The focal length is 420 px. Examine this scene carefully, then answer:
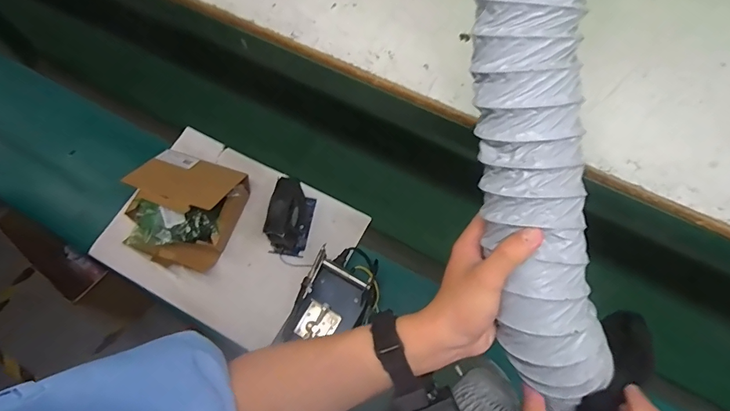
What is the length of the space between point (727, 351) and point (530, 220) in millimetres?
854

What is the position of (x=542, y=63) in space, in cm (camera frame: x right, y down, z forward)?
(12.5, -10.0, 29.6)

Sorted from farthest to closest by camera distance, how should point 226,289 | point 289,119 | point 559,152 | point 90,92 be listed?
point 90,92, point 289,119, point 226,289, point 559,152

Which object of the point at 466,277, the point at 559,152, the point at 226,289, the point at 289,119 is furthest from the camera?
the point at 289,119

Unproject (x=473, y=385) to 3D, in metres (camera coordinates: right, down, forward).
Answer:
(0.137, 0.226, 0.529)

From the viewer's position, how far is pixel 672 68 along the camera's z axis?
1.525 feet

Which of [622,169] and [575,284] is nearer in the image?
[575,284]

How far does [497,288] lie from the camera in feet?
1.107

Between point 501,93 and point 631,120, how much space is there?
0.217 metres

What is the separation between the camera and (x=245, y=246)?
91.0cm

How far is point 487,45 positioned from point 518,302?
0.664 ft

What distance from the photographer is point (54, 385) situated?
0.281 meters

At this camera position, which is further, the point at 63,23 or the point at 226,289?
the point at 63,23

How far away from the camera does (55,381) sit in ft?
0.932

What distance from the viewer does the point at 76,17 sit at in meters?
1.172

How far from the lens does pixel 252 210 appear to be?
960 mm

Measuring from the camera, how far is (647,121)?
0.439 metres

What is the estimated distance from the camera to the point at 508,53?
302 mm

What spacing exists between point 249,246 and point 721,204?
78.2cm

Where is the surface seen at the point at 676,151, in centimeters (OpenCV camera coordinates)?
(31.3, -5.4, 42.3)

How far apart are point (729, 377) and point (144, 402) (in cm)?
104.7

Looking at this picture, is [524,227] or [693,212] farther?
[693,212]

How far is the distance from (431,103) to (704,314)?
0.876 meters
